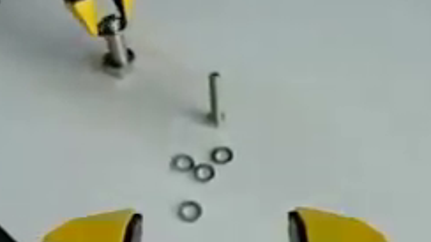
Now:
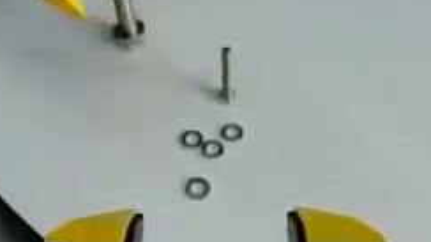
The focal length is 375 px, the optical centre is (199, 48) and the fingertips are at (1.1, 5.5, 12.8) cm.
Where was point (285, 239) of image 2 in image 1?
[286, 240]
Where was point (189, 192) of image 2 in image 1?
[182, 214]
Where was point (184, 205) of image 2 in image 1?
[177, 227]
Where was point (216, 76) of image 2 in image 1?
[205, 101]
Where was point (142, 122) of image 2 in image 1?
[132, 148]
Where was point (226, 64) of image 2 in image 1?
[215, 89]
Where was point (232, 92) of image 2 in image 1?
[221, 116]
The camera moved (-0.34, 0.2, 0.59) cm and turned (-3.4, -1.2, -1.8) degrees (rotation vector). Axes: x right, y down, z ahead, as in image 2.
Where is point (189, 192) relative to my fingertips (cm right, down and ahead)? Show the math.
Match in image 1: (182, 214)
Lens distortion: too large to triangulate
Depth by eye ≈ 27.0 cm
Right of the camera ≈ -0.7 cm
Down from the camera ≈ 11.0 cm
From the fingertips = (right, down, depth) − fingertips = (-0.7, 11.0, 27.0) − (1.1, 5.5, 12.8) = (-1.8, 5.5, 14.2) cm
If I closed now, would that point be between the fingertips? no
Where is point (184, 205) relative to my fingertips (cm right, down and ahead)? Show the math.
Match in image 1: (177, 227)
Lens distortion: too large to triangulate
Depth by eye ≈ 26.2 cm
Right of the camera ≈ -1.1 cm
Down from the camera ≈ 11.8 cm
From the fingertips = (right, down, depth) − fingertips = (-1.1, 11.8, 26.2) − (1.1, 5.5, 12.8) = (-2.2, 6.3, 13.4) cm
If I closed now, would that point be between the fingertips? no
